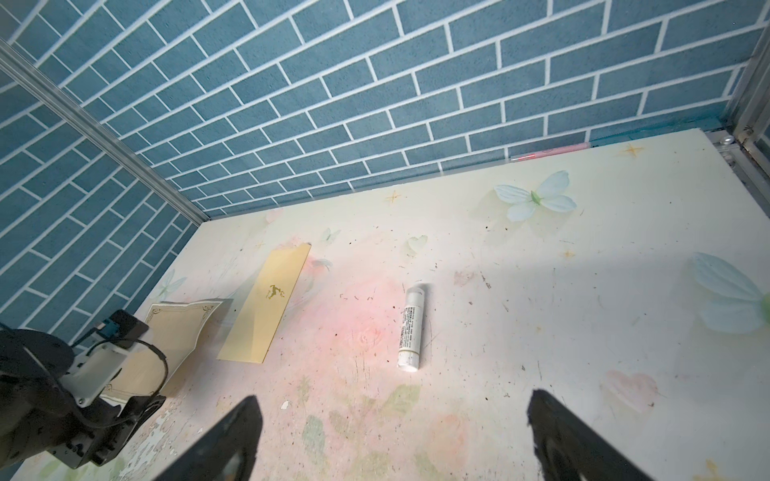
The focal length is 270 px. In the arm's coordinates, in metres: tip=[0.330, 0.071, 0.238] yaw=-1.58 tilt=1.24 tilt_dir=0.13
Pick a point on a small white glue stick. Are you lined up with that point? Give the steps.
Small white glue stick: pixel (415, 294)
Where the gripper would land if it went straight down: (482, 474)
Gap right in the image ≈ -0.042 m
Gap up in the image ≈ 0.179 m
Image right, in the arm's axes = (cos(yaw), sin(yaw)) = (cos(-1.58), sin(-1.58)) = (-0.009, -1.000)
Image up, in the arm's axes = (-sin(yaw), cos(yaw)) = (1.000, -0.009)
Move = gap right × image right + gap up × image up = -0.042 × (-0.009, -1.000) + 0.179 × (1.000, -0.009) = (0.179, 0.040) m
Goal = tip + move = (0.330, 0.071) + (0.179, 0.040) = (0.509, 0.111) m
Length of the move = √(0.179² + 0.040²) = 0.183 m
Lined up (within 0.02 m)? 0.183 ≥ 0.02, so no
